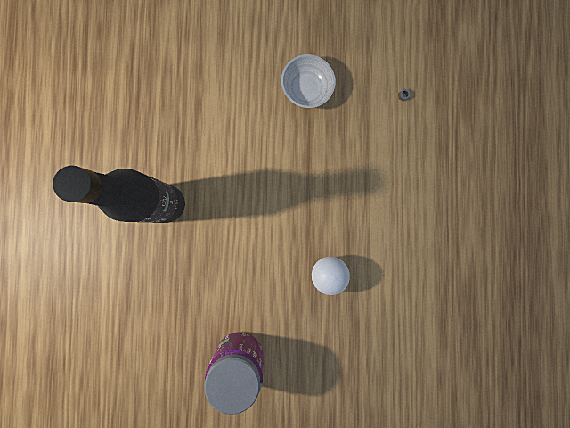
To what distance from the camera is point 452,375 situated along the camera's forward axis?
49.7cm

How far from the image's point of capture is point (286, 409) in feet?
1.580

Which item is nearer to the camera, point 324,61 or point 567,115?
point 324,61

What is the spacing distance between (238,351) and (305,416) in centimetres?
18.0

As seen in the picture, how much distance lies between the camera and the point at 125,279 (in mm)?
477

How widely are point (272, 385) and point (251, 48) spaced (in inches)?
21.09

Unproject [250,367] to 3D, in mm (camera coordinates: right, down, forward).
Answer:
(-43, 193, 389)

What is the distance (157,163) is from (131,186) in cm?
17.8

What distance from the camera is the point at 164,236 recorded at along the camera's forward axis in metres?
0.482

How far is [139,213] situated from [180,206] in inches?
4.73

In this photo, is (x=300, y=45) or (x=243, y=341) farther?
(x=300, y=45)

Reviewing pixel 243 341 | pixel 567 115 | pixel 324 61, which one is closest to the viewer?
pixel 243 341

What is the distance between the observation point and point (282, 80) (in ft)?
1.558

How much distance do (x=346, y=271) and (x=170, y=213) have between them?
0.864 ft

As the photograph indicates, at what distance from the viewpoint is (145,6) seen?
1.623 feet

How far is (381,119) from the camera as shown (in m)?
0.507

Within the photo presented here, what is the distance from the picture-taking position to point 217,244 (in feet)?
1.594

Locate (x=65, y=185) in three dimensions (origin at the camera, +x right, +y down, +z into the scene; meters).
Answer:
(-0.180, -0.024, 0.253)

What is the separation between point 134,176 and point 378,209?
35.7 centimetres

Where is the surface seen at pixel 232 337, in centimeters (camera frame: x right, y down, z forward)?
(-7.7, 18.2, 45.6)

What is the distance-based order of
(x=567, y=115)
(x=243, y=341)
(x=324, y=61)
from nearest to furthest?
(x=243, y=341) < (x=324, y=61) < (x=567, y=115)

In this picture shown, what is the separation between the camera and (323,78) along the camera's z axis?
495 millimetres
